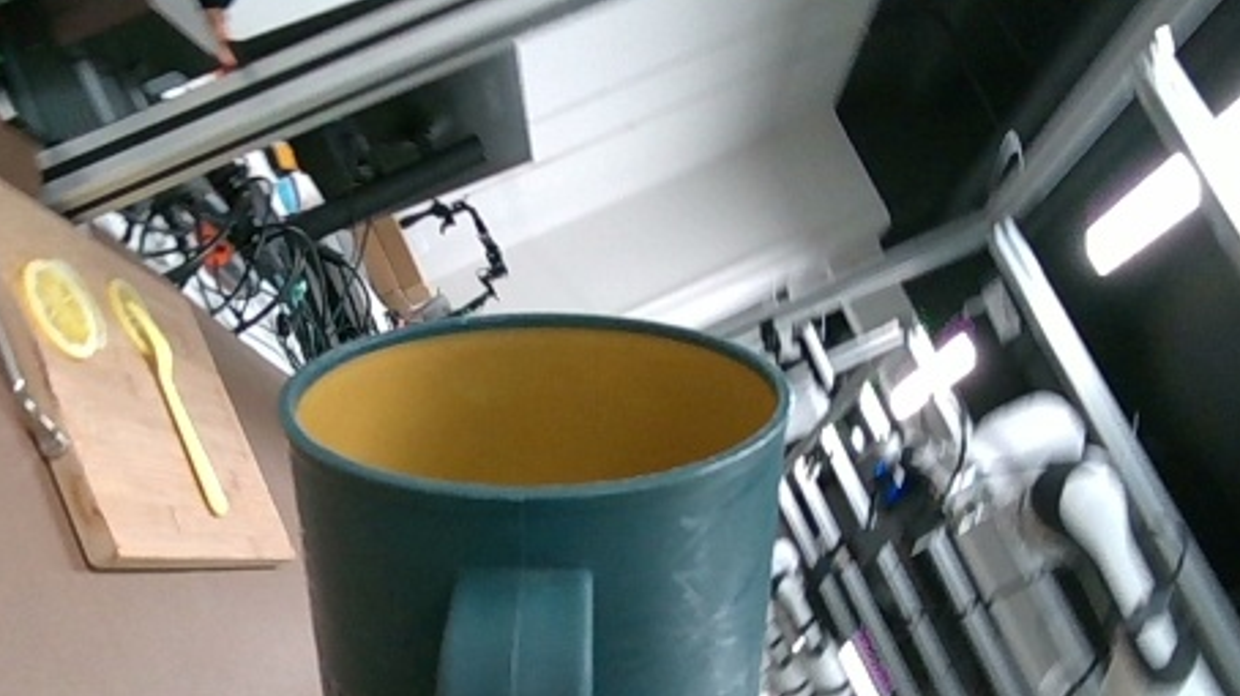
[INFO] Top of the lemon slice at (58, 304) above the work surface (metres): 0.025
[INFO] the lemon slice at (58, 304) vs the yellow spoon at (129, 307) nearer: lemon slice
